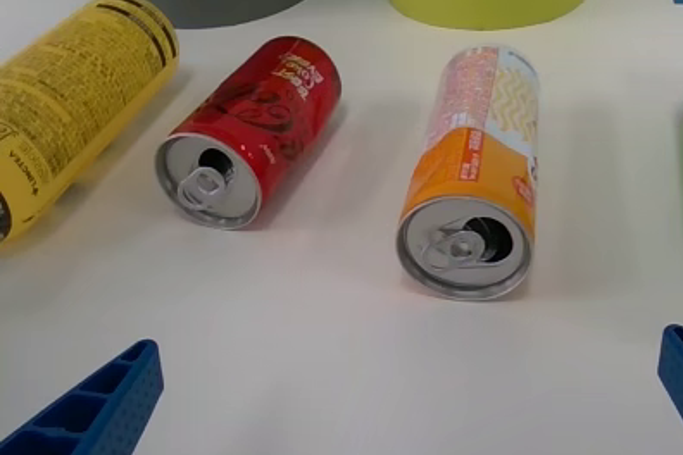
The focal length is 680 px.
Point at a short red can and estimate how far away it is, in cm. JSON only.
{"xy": [249, 124], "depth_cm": 30.3}
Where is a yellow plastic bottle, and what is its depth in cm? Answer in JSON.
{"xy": [59, 104], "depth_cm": 32.2}
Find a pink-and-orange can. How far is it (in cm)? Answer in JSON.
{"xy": [475, 169], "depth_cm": 25.6}
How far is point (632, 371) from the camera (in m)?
0.239
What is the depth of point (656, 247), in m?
0.290
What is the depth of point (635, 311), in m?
0.262
